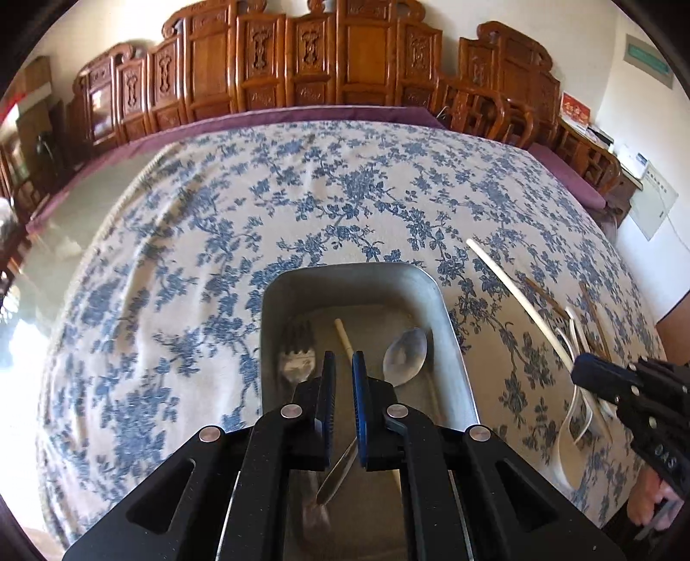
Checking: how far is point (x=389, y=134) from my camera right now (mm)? 476
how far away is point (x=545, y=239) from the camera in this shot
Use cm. 31.6
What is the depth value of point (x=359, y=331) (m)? 0.217
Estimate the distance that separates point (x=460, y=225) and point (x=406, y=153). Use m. 0.205
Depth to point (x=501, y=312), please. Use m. 0.237
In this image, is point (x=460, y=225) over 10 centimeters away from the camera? yes
